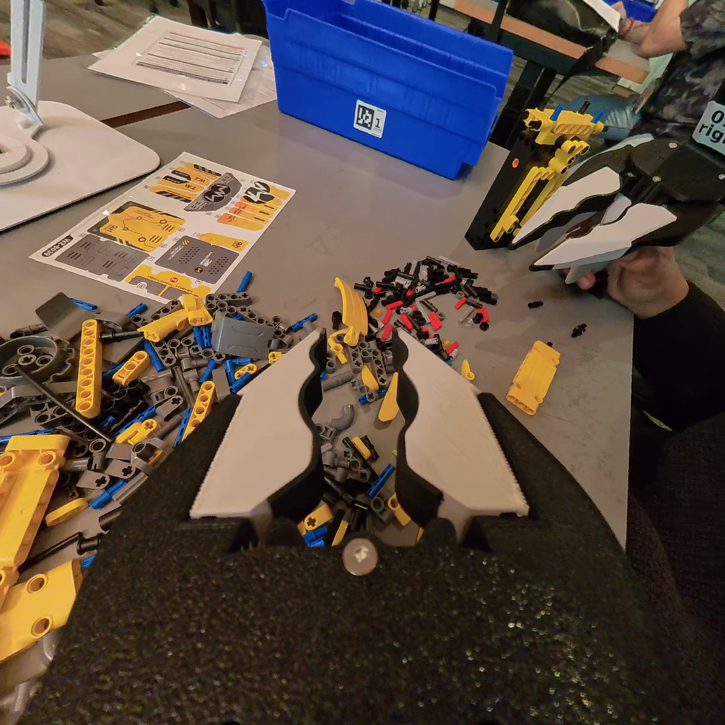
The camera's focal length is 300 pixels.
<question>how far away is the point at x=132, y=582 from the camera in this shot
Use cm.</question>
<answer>5.2 cm</answer>
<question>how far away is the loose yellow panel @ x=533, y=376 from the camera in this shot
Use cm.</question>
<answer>24.4 cm</answer>
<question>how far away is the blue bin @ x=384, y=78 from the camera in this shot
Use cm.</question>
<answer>34.9 cm</answer>
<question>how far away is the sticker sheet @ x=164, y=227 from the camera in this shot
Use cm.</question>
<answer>26.5 cm</answer>
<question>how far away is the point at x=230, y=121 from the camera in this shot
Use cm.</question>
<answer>38.4 cm</answer>
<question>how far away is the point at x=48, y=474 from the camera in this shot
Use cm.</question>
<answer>14.4 cm</answer>
